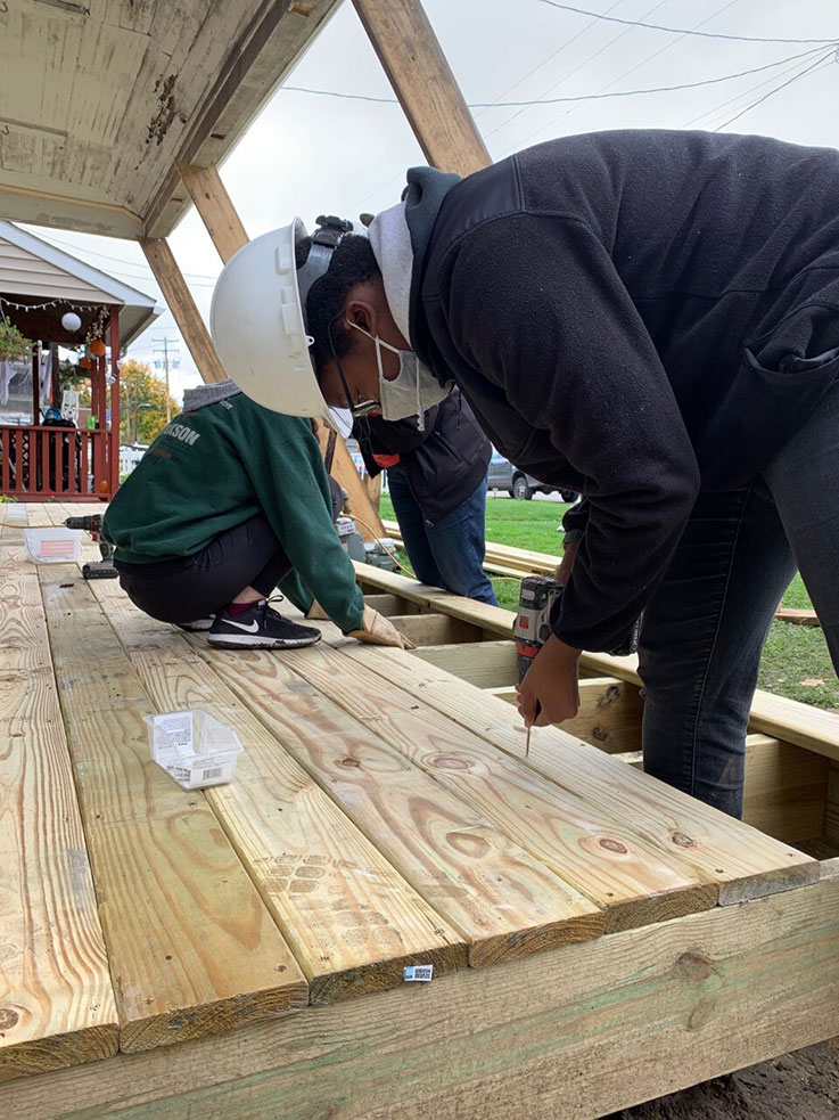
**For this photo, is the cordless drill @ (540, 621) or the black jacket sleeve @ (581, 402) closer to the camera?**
The black jacket sleeve

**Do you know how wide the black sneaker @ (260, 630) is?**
0.10 m

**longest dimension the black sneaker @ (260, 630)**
0.24 m

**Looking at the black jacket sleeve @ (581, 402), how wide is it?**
0.17 m

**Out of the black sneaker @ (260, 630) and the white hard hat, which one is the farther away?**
The black sneaker

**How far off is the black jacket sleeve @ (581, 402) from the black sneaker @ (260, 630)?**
1.36 m

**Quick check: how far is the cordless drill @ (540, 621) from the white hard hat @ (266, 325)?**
0.58 m

